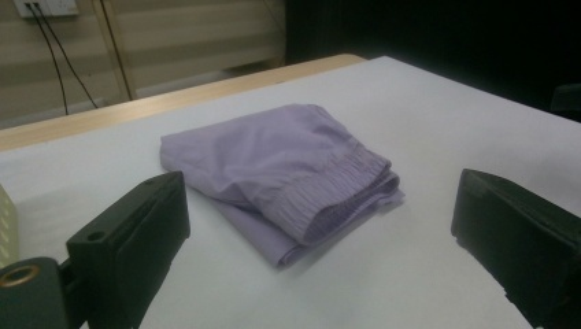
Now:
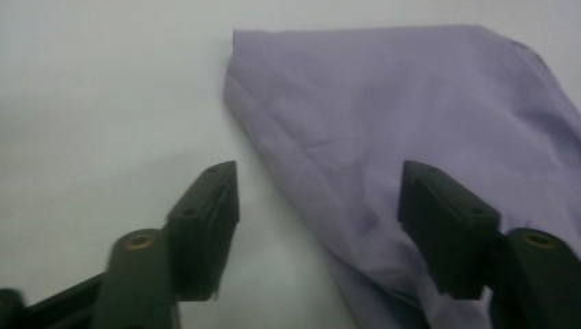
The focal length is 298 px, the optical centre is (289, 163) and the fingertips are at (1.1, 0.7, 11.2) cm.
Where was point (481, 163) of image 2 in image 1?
[291, 152]
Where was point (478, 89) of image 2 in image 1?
[290, 127]
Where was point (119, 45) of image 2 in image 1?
[107, 157]
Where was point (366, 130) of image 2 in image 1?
[224, 150]
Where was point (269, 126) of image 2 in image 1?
[179, 164]
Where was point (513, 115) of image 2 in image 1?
[309, 132]
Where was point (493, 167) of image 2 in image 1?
[298, 152]
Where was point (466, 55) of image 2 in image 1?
[284, 116]
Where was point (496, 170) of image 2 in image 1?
[300, 153]
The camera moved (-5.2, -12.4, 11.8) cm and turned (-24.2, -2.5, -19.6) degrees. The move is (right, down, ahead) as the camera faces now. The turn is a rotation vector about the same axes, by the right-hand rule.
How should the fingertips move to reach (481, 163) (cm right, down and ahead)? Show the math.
Match in image 1: (291, 152)
Lens distortion: small
Without the rotation = (291, 152) rotated by (24.2, 2.5, 19.6) degrees = (332, 22)
Disparity in x = 332 - 481 = -149 px
Pixels from centre = 332 - 289 = 43 px
Depth = (focal length · move right - pixels from centre · move ahead) / disparity = (298 · (-5.2) - 43 · 11.8) / (-149) = (-1549.6 - 507.4) / (-149) = -2057 / (-149) = 13.8 cm
Right of the camera = (x - centre x) · depth / focal length = (481 - 289) · 13.8 / 298 = 8.9 cm
Down from the camera = (y - centre y) · depth / focal length = (163 - 163) · 13.8 / 298 = 0.0 cm
From the fingertips = (right, down, depth) - fingertips = (8.9, 0.0, 13.8) - (1.1, 0.7, 11.2) = (7.8, -0.7, 2.6) cm
Is that point where the fingertips would close? no
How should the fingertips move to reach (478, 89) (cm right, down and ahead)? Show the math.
Match in image 1: (290, 127)
Lens distortion: small
Without the rotation = (290, 127) rotated by (24.2, 2.5, 19.6) degrees = (342, -9)
Disparity in x = 342 - 478 = -136 px
Pixels from centre = 342 - 289 = 53 px
Depth = (focal length · move right - pixels from centre · move ahead) / disparity = (298 · (-5.2) - 53 · 11.8) / (-136) = (-1549.6 - 625.4) / (-136) = -2175 / (-136) = 16.0 cm
Right of the camera ≈ 10.3 cm
Down from the camera ≈ -4.0 cm
From the fingertips = (right, down, depth) - fingertips = (10.3, -4.0, 16.0) - (1.1, 0.7, 11.2) = (9.2, -4.7, 4.8) cm
Is that point where the fingertips would close? no
